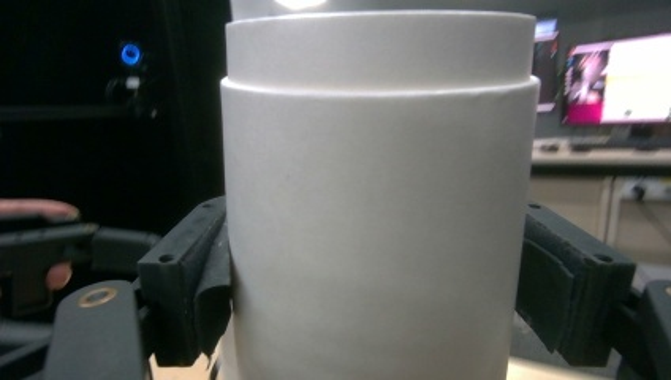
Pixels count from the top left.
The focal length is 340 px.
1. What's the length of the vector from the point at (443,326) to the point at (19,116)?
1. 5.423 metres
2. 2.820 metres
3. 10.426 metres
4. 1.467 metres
4
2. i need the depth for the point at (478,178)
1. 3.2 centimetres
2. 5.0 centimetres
2
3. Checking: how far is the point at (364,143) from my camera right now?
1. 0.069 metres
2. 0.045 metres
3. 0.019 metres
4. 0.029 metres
2
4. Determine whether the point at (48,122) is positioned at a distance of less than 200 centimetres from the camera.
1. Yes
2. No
1
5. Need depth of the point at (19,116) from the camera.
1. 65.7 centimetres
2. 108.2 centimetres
2
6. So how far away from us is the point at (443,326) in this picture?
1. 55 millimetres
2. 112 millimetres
1
